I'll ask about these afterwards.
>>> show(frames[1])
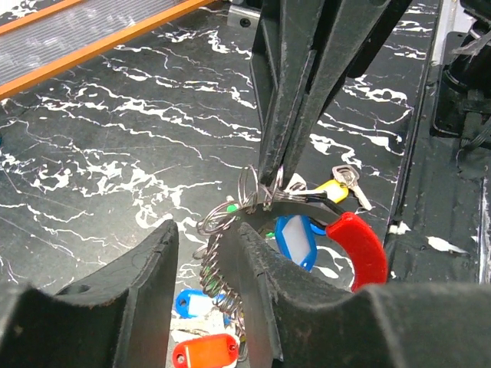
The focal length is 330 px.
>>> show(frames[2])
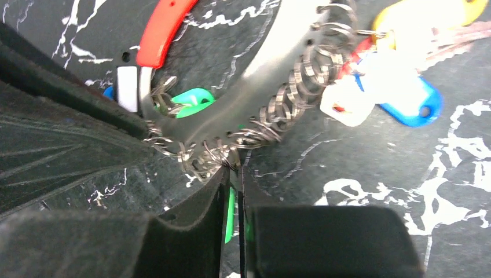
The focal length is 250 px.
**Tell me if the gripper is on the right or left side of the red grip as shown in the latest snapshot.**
right

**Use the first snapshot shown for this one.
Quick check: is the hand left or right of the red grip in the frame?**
left

